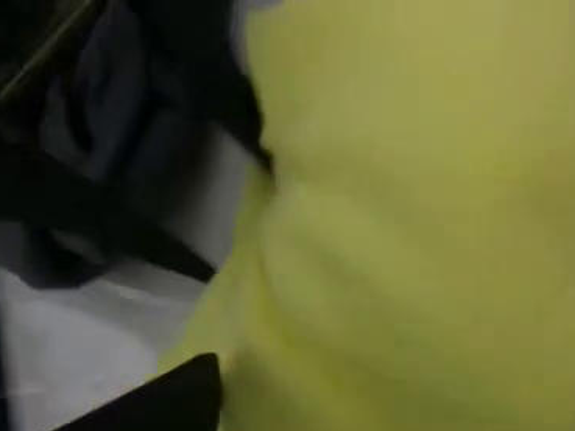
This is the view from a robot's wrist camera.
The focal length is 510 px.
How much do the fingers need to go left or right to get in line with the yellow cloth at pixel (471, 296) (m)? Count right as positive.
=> 0.014
